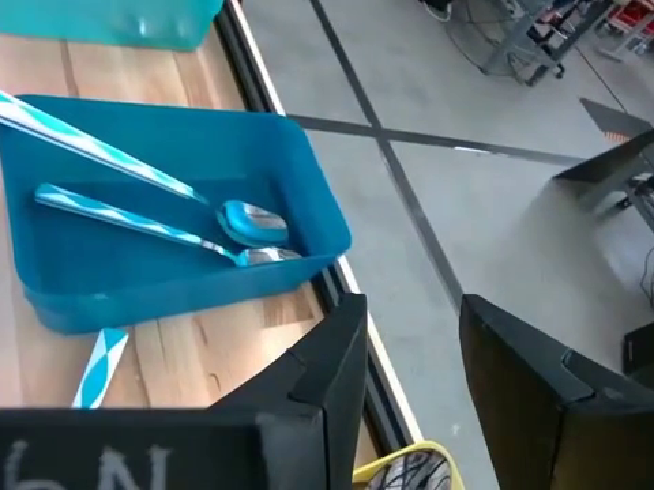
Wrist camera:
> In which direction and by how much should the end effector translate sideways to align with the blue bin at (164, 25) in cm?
Just about 20.3 cm left.
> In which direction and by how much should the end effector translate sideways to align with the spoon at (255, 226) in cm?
Just about 10.6 cm left.
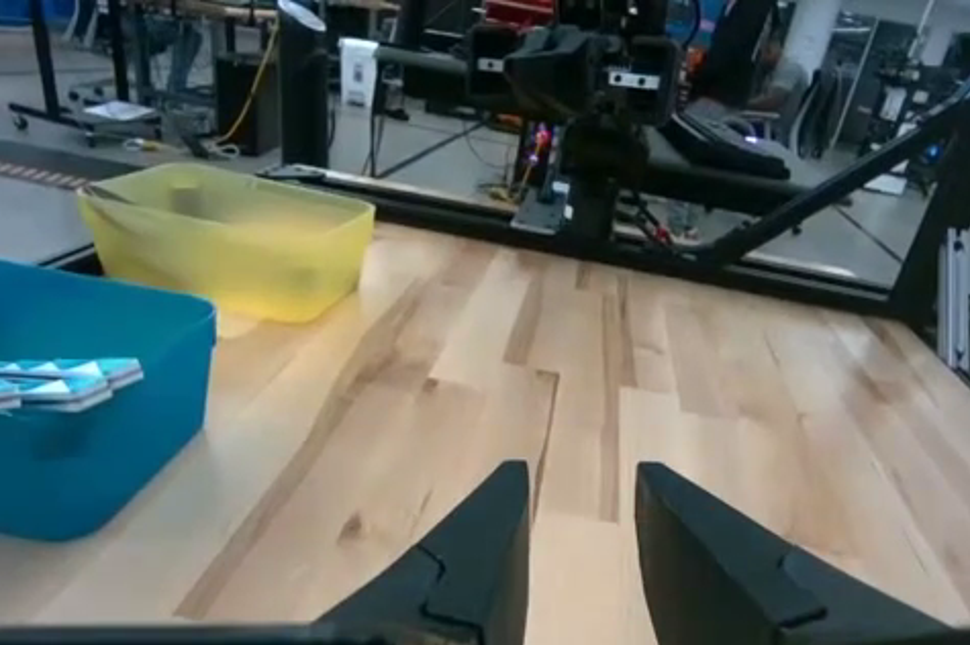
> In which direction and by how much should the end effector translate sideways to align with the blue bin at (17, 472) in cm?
Just about 20.6 cm left.
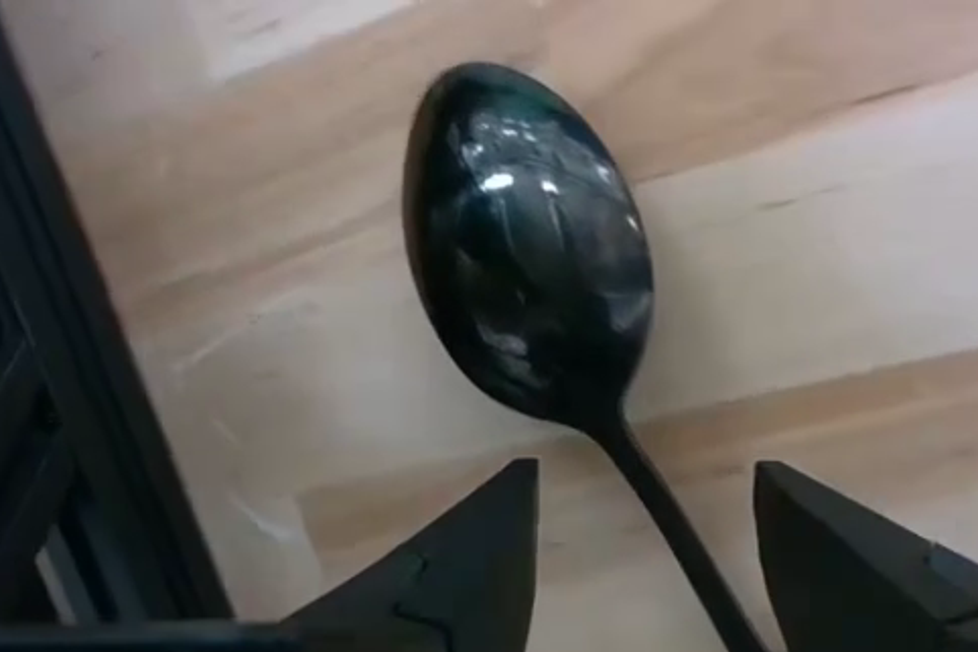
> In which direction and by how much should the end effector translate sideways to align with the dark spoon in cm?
Just about 2.0 cm left.
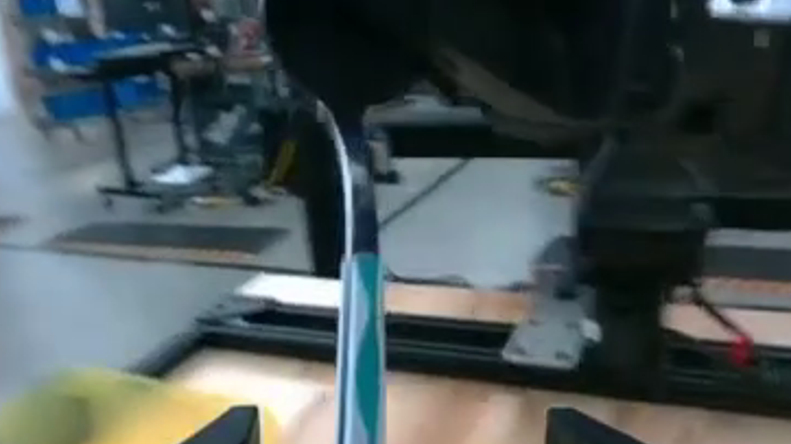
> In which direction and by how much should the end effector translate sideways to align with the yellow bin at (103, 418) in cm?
Just about 17.9 cm left.
